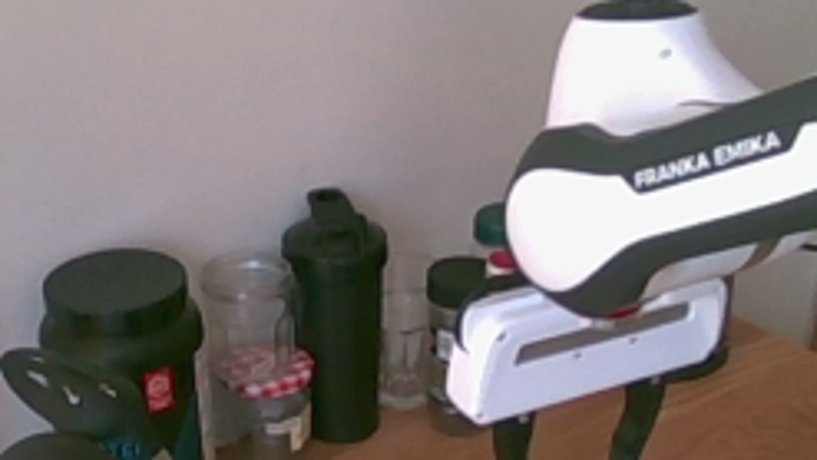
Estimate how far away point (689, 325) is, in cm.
88.8
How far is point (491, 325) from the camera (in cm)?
81.6
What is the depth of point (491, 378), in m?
0.832
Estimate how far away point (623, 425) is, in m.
0.940
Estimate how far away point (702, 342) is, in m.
0.902
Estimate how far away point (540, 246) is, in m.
0.679
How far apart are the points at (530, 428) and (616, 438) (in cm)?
10.1
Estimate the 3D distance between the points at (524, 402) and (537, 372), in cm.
2.2
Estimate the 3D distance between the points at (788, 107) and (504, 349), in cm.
29.9
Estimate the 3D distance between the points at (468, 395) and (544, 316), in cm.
7.0
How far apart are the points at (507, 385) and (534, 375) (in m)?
0.020
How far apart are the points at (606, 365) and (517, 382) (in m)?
0.070
